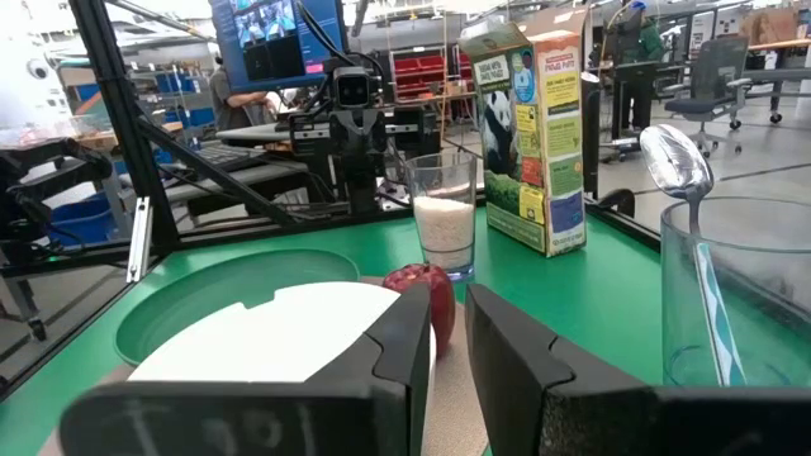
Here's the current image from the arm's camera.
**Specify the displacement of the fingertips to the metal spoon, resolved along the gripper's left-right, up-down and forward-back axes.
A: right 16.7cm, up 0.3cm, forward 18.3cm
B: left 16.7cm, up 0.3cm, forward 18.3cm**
A

